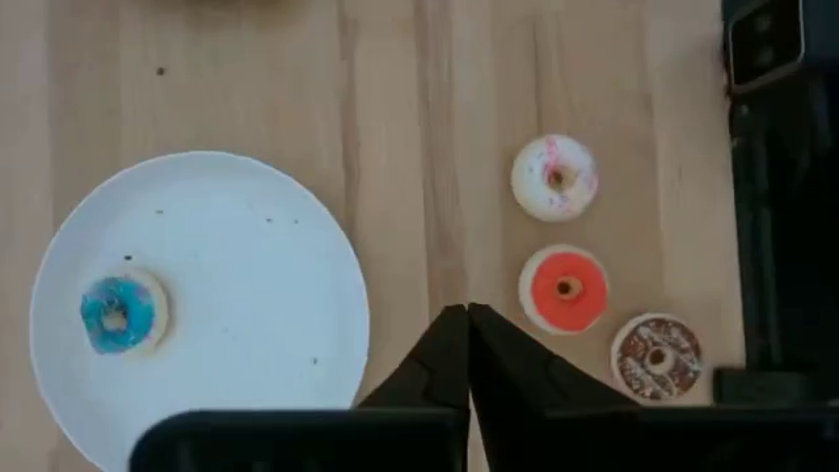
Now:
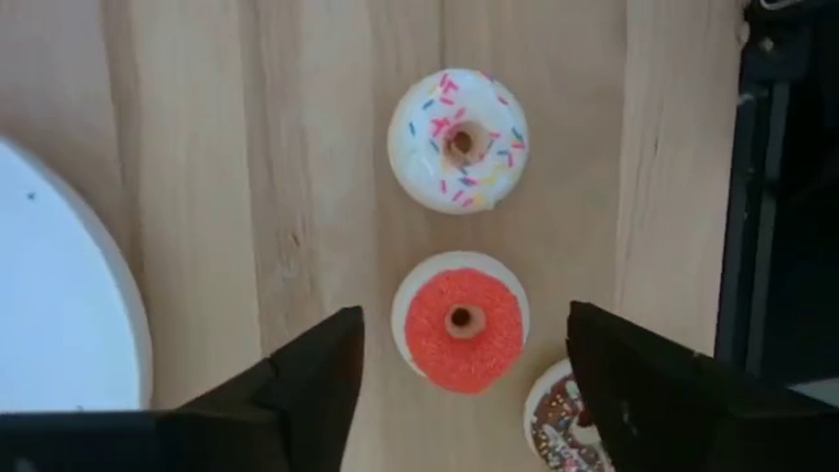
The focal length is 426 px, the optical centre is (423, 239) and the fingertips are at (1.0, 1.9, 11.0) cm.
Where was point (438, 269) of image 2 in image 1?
[550, 253]
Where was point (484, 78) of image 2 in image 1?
[569, 138]
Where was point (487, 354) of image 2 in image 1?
[584, 308]
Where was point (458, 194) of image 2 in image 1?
[559, 206]
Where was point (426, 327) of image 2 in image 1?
[544, 289]
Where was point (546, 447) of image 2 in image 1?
[629, 374]
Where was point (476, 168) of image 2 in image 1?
[569, 191]
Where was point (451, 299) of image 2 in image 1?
[559, 273]
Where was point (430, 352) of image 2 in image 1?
[548, 305]
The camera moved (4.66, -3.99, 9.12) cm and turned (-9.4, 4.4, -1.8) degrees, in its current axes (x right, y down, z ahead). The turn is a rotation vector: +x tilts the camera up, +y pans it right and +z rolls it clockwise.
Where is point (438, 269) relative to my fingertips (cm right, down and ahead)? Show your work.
Match in image 1: (550, 253)
Lens distortion: small
With the camera's turn undone = (550, 253) rotated by (9.4, -4.4, 1.8) degrees = (516, 187)
Parallax in y = 187 - 269 = -82 px
Pixels from centre = 187 - 239 = -52 px
Depth = (focal length · move down - pixels from centre · move ahead) / parallax = (426 · (-3.99) - (-52) · 9.12) / (-82) = (-1699.74 - (-474.24)) / (-82) = -1225.5 / (-82) = 14.9 cm
Right of the camera = (x - centre x) · depth / focal length = (438 - 423) · 14.9 / 426 = 0.5 cm
Down from the camera = (y - centre y) · depth / focal length = (269 - 239) · 14.9 / 426 = 1.0 cm
Offset = (right, down, depth) - fingertips = (0.5, 1.0, 14.9) - (1.0, 1.9, 11.0) = (-0.5, -0.9, 3.9) cm
Would the fingertips close on that exact spot? no
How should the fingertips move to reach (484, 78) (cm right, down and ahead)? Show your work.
Match in image 1: (569, 138)
Lens distortion: small
With the camera's turn undone = (569, 138) rotated by (9.4, -4.4, 1.8) degrees = (544, 68)
Parallax in x = 544 - 484 = 60 px
Pixels from centre = 544 - 423 = 121 px
Depth = (focal length · move right - pixels from centre · move ahead) / parallax = (426 · 4.66 - 121 · 9.12) / 60 = (1985.16 - 1103.52) / 60 = 881.64 / 60 = 14.7 cm
Right of the camera = (x - centre x) · depth / focal length = (484 - 423) · 14.7 / 426 = 2.1 cm
Down from the camera = (y - centre y) · depth / focal length = (78 - 239) · 14.7 / 426 = -5.6 cm
Offset = (right, down, depth) - fingertips = (2.1, -5.6, 14.7) - (1.0, 1.9, 11.0) = (1.1, -7.5, 3.7) cm
Would the fingertips close on that exact spot? no
